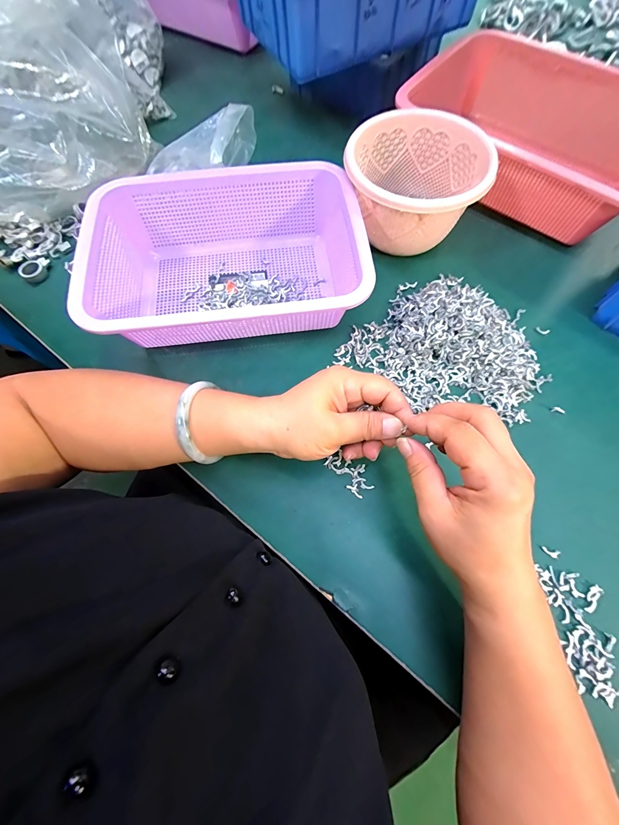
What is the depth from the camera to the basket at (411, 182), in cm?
35.8
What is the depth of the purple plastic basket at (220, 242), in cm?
32.8
